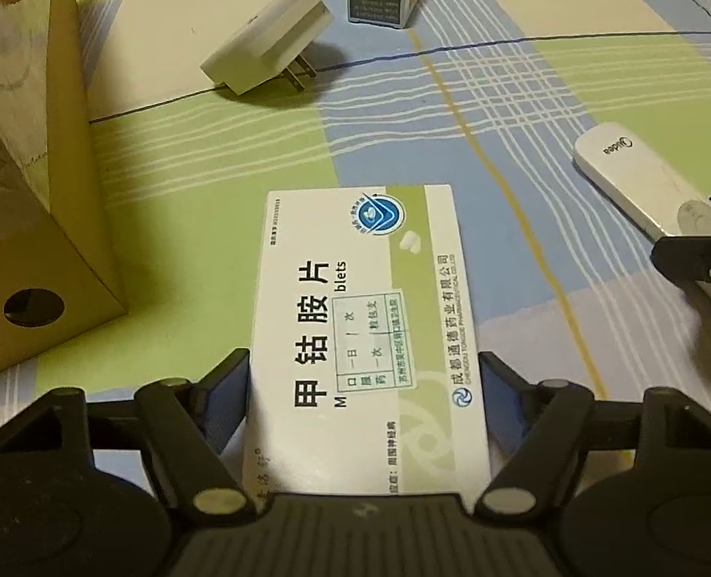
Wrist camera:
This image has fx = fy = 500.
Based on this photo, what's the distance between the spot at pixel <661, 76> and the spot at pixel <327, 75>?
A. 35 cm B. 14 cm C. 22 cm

C

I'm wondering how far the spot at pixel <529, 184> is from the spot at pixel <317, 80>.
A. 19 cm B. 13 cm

B

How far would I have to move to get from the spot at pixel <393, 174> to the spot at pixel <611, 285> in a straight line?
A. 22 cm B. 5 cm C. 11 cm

C

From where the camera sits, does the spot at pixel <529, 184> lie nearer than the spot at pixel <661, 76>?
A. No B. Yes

B

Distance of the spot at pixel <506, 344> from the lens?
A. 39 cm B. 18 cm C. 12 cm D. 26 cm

B

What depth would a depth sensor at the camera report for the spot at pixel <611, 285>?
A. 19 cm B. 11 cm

A

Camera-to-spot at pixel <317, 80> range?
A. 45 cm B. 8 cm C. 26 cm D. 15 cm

C

